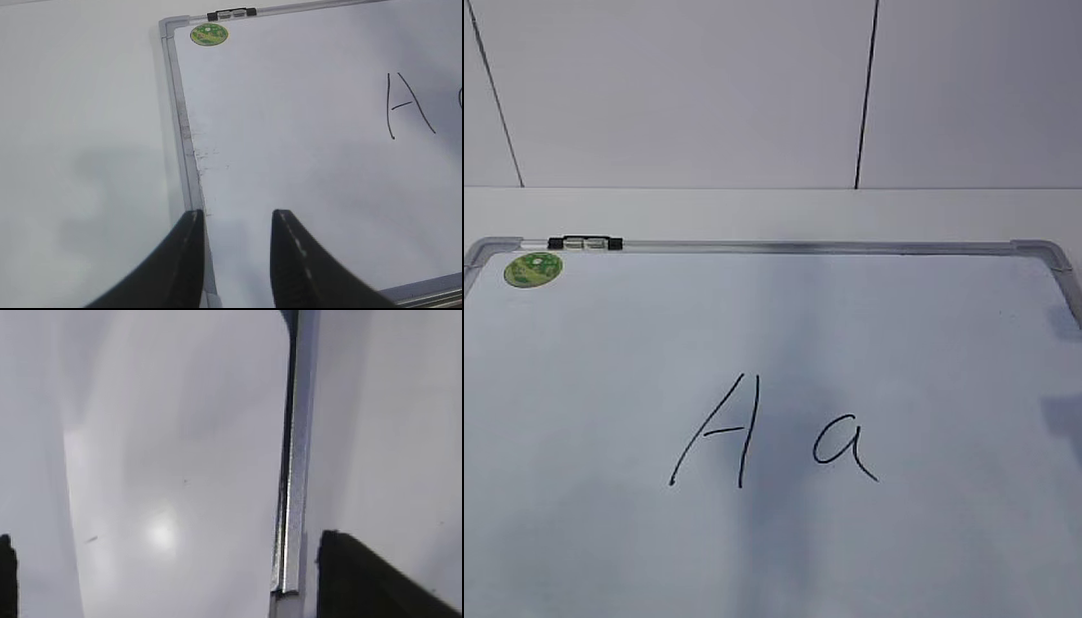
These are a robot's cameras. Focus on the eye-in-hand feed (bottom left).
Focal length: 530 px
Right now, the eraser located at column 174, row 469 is 1.7 in from the gripper tips.
